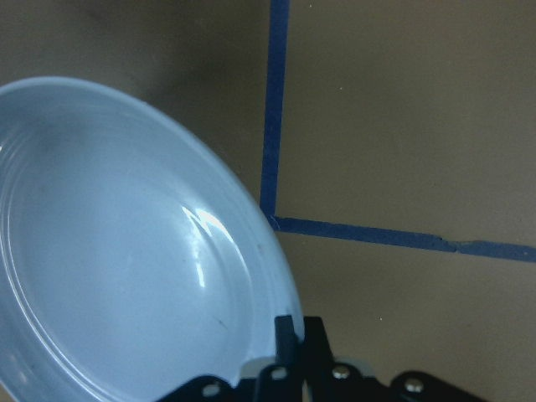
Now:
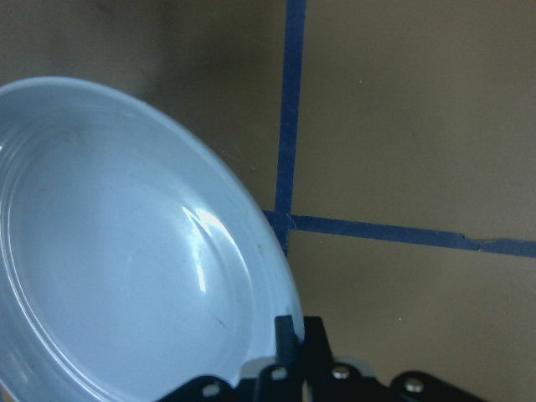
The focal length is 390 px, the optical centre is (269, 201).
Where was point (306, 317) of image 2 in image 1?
on the gripper
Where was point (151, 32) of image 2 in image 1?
[140, 38]
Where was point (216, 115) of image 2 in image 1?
[203, 119]
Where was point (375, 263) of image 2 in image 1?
[357, 264]
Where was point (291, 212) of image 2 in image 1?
[275, 214]
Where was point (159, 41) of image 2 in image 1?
[148, 47]
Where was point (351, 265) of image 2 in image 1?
[333, 265]
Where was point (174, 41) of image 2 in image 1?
[162, 48]
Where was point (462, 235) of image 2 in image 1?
[440, 238]
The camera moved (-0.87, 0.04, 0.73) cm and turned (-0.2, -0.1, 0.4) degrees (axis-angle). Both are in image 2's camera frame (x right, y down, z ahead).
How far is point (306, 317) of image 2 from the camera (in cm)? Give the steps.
Same point in image 1: it moves with the camera, so can't triangulate
Depth by eye ≈ 15.6 cm
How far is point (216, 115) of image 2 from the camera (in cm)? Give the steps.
Same point in image 1: (203, 119)
Lens distortion: small
With the camera's turn undone = (203, 119) rotated by (0.2, 0.1, -0.4) degrees = (203, 118)
Disparity in x = 203 - 216 = -13 px
Pixels from centre = 203 - 269 = -66 px
Depth = (focal length × move right - pixels from centre × move ahead) / disparity = (390 × (-0.87) - (-66) × 0.73) / (-13) = (-339.3 - (-48.18)) / (-13) = -291.12 / (-13) = 22.4 cm
